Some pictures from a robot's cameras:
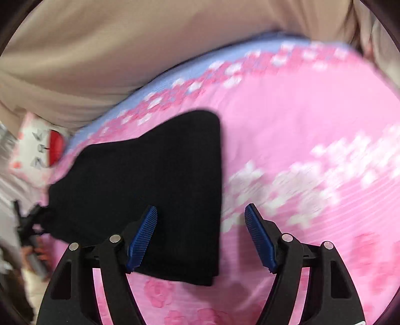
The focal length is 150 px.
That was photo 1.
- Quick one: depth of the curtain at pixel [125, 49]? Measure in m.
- Its depth is about 0.247 metres.
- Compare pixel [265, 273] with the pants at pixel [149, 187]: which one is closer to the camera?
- Pixel [265, 273].
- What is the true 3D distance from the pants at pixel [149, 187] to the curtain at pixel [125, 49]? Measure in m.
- 0.325 metres
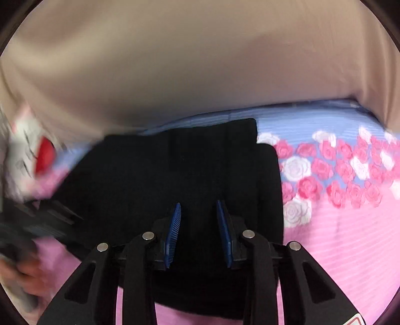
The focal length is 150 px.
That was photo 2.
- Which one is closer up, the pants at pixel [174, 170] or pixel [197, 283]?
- Pixel [197, 283] is in front.
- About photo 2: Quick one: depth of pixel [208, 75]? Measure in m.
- It's about 0.129 metres away.
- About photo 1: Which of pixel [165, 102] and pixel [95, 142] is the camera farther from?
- The more distant is pixel [95, 142].
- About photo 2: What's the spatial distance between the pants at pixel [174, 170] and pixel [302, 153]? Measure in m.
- Roughly 0.158 metres in a straight line.
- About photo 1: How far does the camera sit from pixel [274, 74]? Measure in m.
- About 0.218 metres.
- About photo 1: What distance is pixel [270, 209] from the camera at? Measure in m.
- It's about 0.125 metres away.
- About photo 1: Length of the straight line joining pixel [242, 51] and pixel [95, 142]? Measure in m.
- ~0.486 metres
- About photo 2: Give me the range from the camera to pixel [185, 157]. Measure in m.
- It's 0.184 metres away.
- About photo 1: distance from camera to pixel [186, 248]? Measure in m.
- Roughly 0.128 metres.
